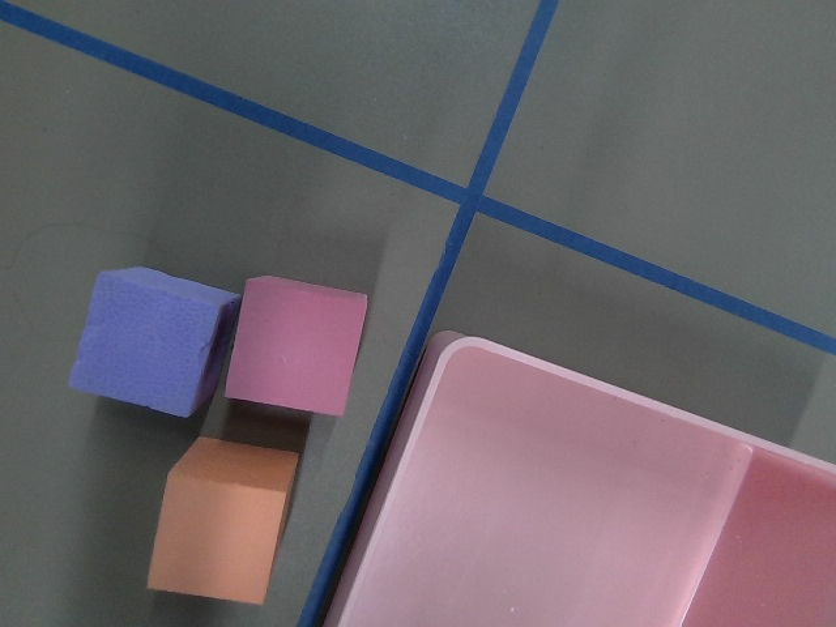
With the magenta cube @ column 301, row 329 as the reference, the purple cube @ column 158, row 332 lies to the left in the picture.
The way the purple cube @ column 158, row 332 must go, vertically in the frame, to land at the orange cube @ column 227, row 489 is down.
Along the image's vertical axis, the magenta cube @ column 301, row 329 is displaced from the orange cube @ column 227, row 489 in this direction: up.
